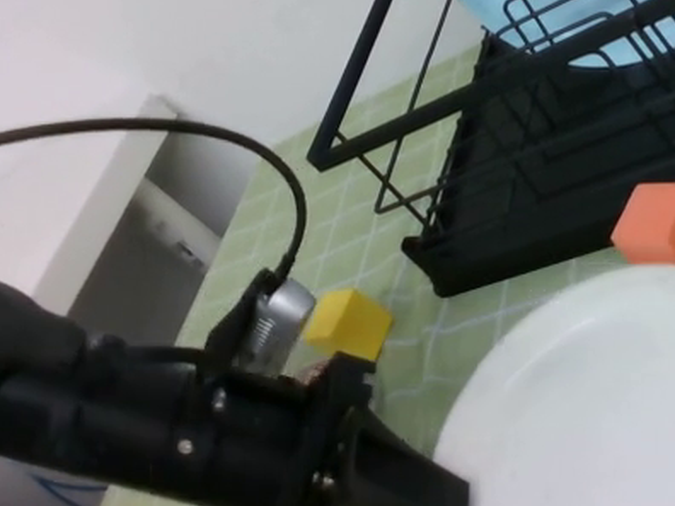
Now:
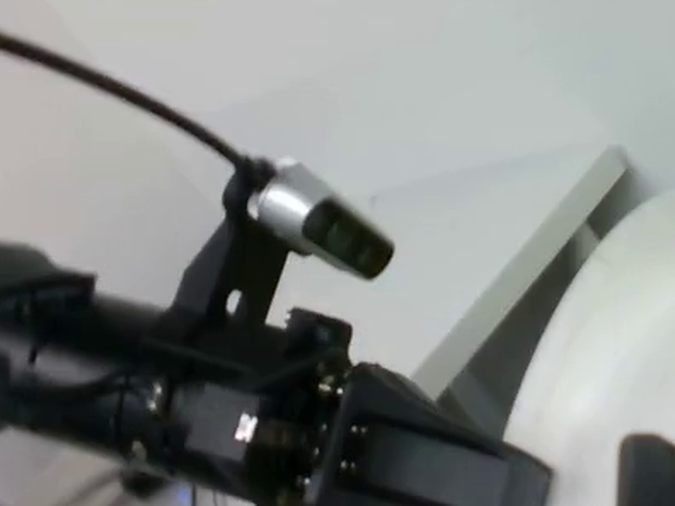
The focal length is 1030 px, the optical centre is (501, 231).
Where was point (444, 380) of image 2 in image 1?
hidden
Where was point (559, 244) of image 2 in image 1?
[119, 212]
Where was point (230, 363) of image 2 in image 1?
on the gripper
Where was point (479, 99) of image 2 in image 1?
out of view
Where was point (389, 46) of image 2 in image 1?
out of view
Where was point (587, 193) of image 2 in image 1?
[137, 151]
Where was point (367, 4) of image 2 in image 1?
out of view
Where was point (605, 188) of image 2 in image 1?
[157, 141]
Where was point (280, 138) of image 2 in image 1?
out of view
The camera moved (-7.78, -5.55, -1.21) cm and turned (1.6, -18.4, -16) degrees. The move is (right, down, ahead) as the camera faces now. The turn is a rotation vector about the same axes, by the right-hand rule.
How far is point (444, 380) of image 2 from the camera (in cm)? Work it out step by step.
Same point in image 1: hidden, so can't triangulate
Depth by eye ~ 92.5 cm
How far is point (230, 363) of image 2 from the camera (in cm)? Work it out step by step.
Same point in image 1: it moves with the camera, so can't triangulate
Depth by eye ~ 34.8 cm
